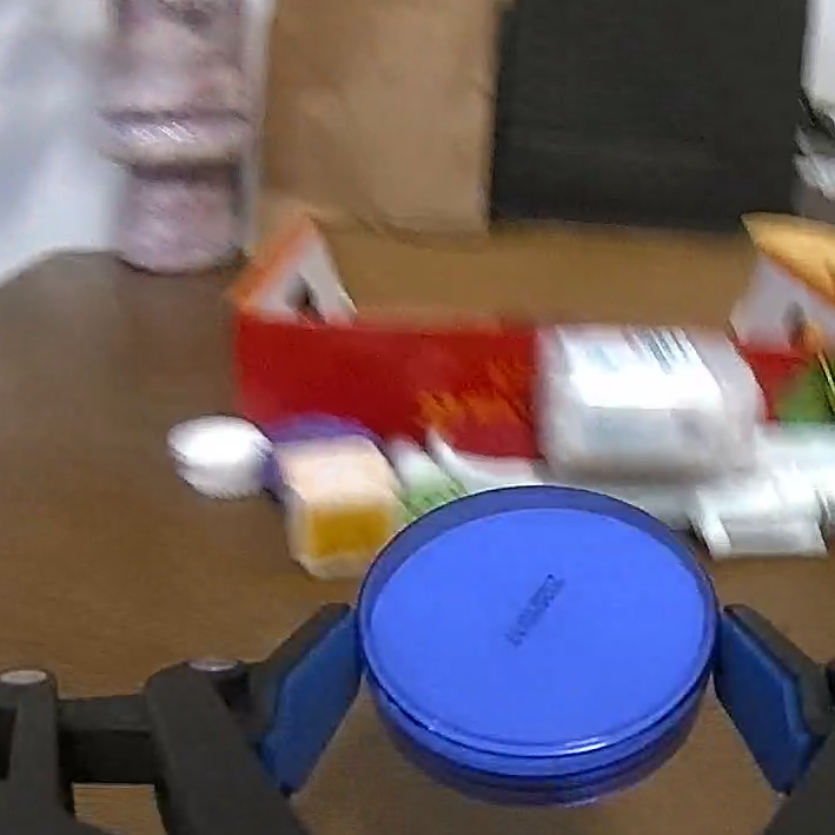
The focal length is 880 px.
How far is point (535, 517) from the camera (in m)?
0.152
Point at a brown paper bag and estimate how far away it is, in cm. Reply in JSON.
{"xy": [384, 64], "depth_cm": 69.4}
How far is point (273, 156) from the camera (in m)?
0.728
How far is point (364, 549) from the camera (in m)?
0.316
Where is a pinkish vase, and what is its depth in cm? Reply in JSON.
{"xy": [176, 91], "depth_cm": 63.1}
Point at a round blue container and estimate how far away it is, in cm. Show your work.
Position in the image: (535, 628)
Edge pixels: (358, 624), (710, 665)
Apparent size = √((710 − 358)² + (665 − 624)²) = 354 px
True size ≈ 5.5 cm
Depth = focal length × true size / apparent size = 880 × 5.5 / 354 = 13.7 cm
